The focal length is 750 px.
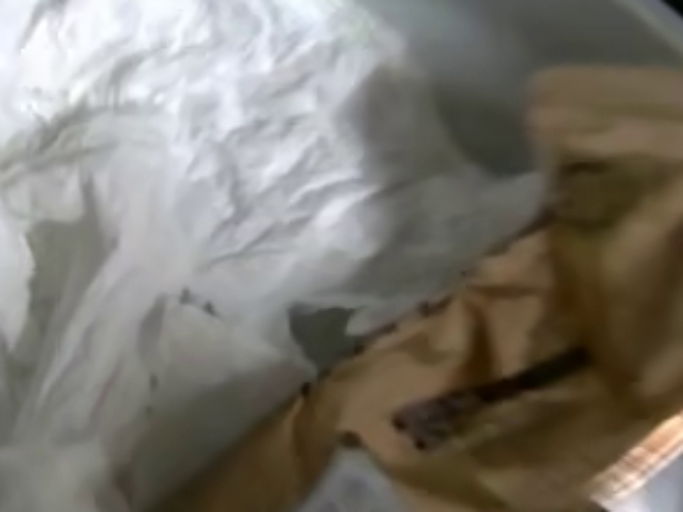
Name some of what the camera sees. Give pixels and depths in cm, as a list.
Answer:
- beige-brown scrap (577, 360): 9.5 cm

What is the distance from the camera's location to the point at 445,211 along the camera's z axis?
0.411 ft

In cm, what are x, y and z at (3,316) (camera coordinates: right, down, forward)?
(-4.8, 0.9, 10.1)

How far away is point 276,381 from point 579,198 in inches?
1.96

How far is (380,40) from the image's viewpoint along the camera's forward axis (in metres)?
0.120

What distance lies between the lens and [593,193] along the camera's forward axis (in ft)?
0.322

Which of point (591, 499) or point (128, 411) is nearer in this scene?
point (591, 499)

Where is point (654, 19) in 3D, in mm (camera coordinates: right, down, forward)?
(40, -31, 105)

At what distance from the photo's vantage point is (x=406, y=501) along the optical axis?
85 millimetres

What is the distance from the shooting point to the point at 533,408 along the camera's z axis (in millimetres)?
93

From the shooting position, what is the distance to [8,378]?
0.103 m

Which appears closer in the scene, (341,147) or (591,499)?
(591,499)

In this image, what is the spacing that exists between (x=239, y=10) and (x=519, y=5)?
0.041m

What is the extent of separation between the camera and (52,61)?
10.7 cm

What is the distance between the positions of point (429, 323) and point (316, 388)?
0.055 ft

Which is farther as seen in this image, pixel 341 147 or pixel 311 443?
pixel 341 147

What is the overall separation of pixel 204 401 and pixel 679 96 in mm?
75

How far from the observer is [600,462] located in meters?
0.086
